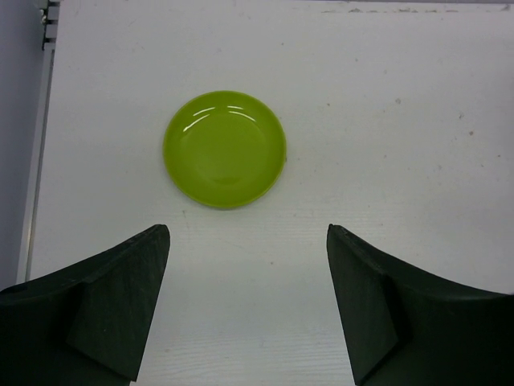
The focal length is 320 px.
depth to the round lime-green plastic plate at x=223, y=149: 39.0 centimeters
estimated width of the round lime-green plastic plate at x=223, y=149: 14.9 centimeters
